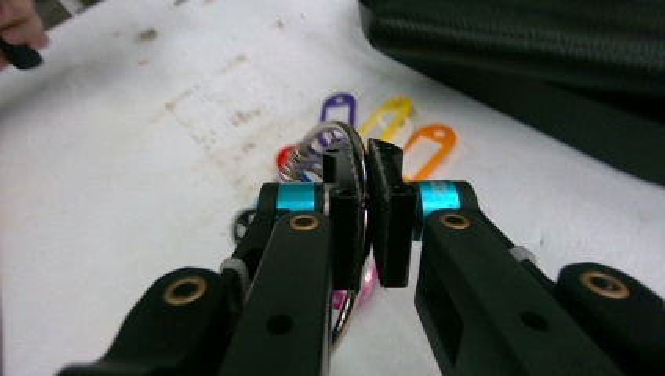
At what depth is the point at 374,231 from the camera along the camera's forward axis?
0.095 meters

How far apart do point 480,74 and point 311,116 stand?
10.0 centimetres

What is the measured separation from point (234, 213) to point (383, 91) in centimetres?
11.7

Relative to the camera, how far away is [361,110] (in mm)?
208

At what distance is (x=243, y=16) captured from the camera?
32.2cm

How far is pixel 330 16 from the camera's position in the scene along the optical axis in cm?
28.3

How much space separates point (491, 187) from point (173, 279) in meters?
0.142

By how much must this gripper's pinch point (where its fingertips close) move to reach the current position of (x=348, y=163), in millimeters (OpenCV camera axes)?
(-4, -16, -7)

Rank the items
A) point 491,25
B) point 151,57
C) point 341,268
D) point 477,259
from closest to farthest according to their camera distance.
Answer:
point 477,259 < point 341,268 < point 491,25 < point 151,57

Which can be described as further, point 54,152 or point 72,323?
point 54,152

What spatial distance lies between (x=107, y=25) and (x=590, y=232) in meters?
0.496

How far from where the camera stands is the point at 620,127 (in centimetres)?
13.4

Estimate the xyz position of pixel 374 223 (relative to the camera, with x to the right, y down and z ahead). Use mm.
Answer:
(12, 10, 95)

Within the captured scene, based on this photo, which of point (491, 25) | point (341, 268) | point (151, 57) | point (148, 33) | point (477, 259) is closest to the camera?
point (477, 259)

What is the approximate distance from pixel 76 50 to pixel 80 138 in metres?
0.177

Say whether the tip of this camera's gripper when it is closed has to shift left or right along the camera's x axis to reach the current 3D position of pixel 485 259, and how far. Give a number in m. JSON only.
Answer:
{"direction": "right", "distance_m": 0.020}

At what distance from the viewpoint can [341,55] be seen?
0.810 feet

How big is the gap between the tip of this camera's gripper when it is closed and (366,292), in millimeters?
46

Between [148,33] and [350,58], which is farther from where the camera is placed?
[148,33]

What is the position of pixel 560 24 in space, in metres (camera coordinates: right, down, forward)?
(0.093, -0.067, 0.138)

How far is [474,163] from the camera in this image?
16.7cm

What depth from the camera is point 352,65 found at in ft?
0.778

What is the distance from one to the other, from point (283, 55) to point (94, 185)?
16.3 centimetres

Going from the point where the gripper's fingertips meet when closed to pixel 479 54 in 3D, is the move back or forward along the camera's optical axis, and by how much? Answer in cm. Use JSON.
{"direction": "forward", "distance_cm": 3.1}

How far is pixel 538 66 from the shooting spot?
13.5 centimetres

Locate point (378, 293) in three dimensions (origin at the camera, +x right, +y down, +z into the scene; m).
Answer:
(0.019, 0.044, 0.141)

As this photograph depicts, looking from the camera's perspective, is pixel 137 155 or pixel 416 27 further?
pixel 137 155
